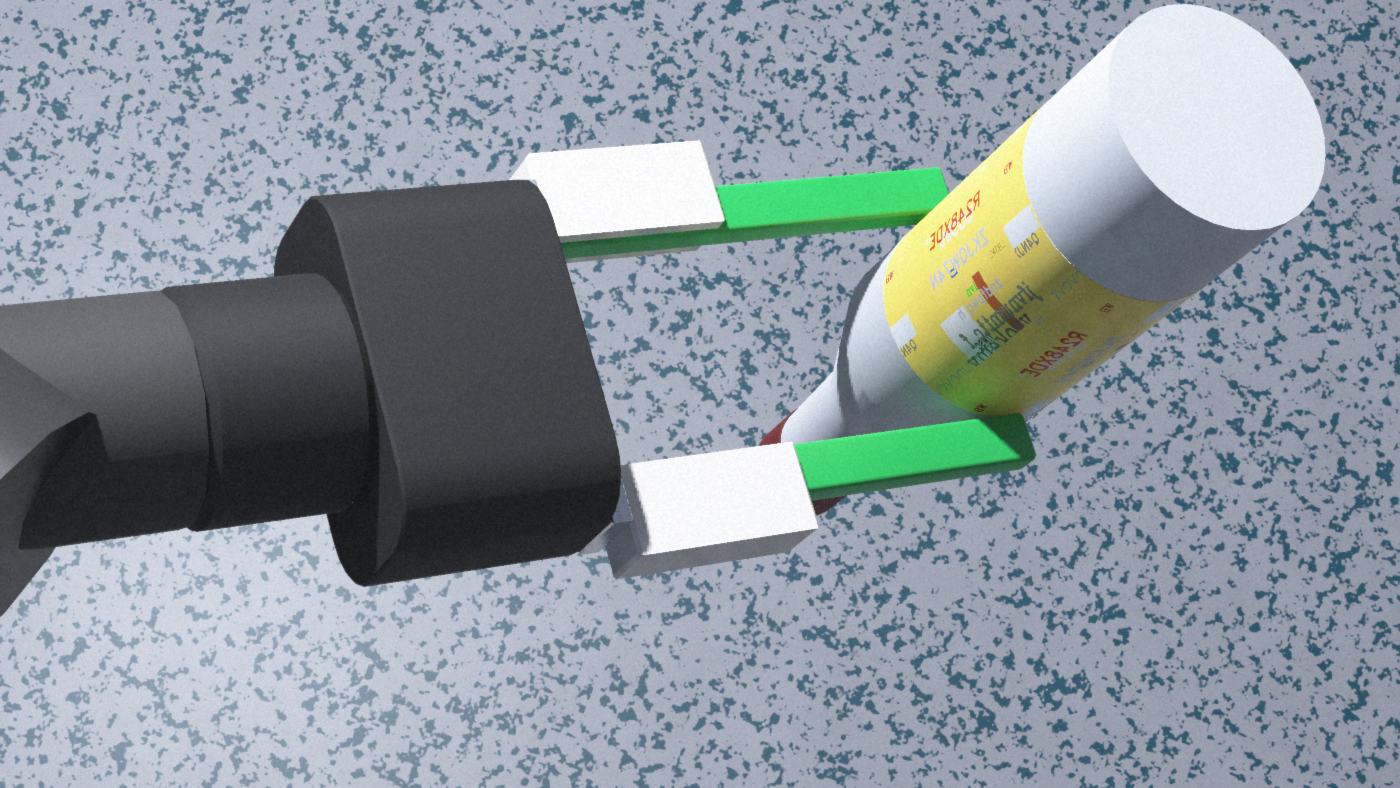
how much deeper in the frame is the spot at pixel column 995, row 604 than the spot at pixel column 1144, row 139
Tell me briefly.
56.1 in more distance.

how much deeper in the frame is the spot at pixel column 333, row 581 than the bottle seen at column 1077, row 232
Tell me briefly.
53.7 in more distance.

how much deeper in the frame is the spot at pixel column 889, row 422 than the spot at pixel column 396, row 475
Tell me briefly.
4.8 in more distance.

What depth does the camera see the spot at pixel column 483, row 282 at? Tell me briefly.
Approximately 25.7 in.

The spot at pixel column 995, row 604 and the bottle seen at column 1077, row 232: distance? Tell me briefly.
Best guess: 56.0 in.

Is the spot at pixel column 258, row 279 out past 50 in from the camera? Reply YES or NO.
NO

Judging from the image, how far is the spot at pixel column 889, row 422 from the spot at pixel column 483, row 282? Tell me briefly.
Estimated: 5.7 in.

